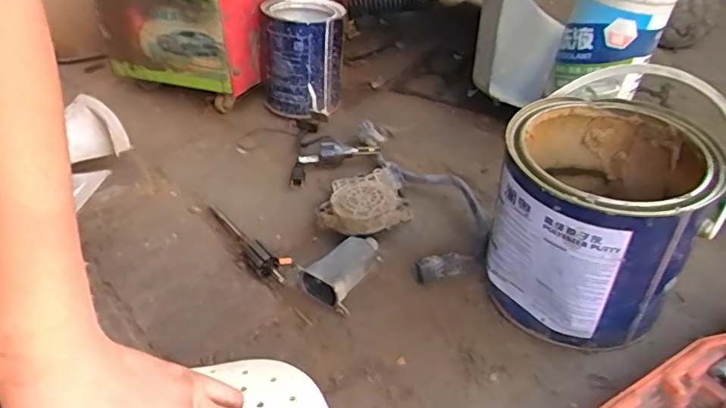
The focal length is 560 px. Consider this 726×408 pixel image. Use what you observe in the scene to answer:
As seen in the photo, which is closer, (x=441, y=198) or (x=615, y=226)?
(x=615, y=226)

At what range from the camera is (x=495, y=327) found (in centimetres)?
49.0

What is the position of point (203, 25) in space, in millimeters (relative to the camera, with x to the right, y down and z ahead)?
(-198, -221, 696)

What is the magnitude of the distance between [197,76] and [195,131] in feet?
0.235

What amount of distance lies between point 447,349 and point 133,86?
59.7 cm

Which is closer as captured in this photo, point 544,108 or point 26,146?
point 26,146

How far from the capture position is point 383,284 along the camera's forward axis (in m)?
0.528

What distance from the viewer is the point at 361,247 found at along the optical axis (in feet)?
1.737

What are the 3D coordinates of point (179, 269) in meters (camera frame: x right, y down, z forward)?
(-0.177, 0.063, 0.542)

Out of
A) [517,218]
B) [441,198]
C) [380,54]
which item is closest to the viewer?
[517,218]

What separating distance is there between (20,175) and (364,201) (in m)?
0.336

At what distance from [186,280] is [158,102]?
14.22 inches

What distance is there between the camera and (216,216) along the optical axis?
605mm

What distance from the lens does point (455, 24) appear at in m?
1.022

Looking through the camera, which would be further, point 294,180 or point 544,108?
point 294,180

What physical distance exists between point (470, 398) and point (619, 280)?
0.142 meters

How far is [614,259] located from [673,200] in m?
0.055

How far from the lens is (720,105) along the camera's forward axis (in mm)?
416

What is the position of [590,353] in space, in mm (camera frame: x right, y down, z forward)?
(188, 123, 463)

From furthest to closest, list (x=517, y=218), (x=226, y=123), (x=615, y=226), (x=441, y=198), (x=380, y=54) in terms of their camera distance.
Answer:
(x=380, y=54) > (x=226, y=123) > (x=441, y=198) > (x=517, y=218) > (x=615, y=226)

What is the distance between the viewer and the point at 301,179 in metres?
0.639

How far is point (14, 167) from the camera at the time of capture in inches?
10.63

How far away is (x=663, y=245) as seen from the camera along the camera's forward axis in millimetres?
379
